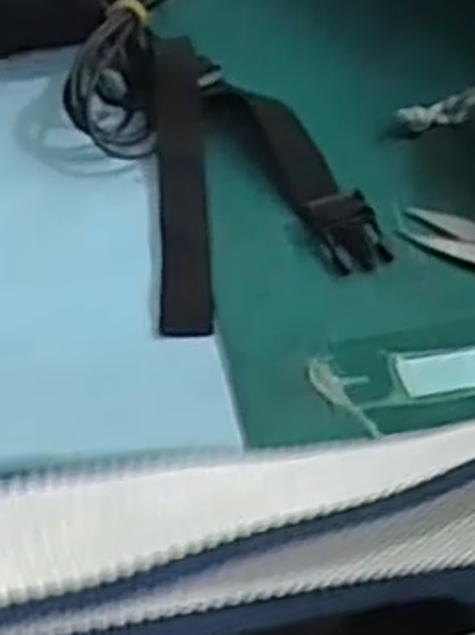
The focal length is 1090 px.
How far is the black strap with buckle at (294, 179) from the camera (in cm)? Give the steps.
Edges: (185, 36), (185, 336)
Actual size ≈ 14.3 cm
Size in pixels = 336 - 36 = 300 px
Distance = focal length * actual size / size in pixels = 1090 * 14.3 / 300 = 52.0 cm
